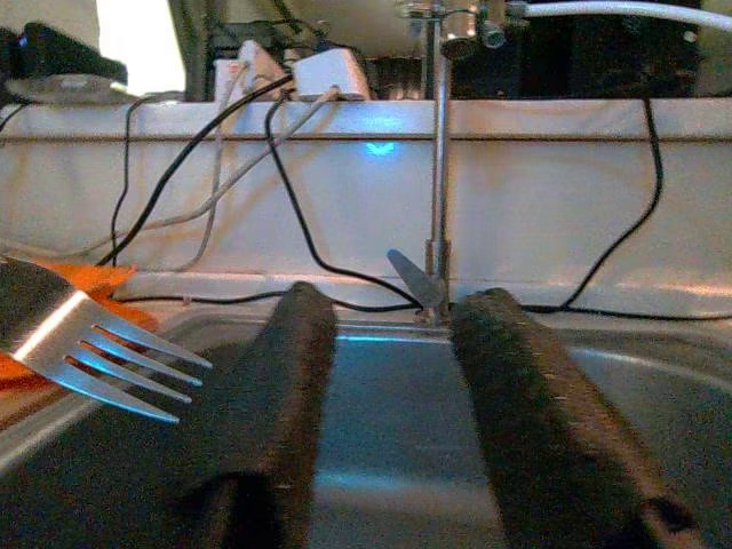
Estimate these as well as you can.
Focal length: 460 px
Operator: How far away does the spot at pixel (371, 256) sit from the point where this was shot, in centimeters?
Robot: 52.9cm
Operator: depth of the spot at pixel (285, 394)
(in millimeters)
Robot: 65mm
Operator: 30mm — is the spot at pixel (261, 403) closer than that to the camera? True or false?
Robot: false
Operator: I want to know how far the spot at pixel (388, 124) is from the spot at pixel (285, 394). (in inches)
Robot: 18.0in
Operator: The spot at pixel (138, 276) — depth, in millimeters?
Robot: 564mm
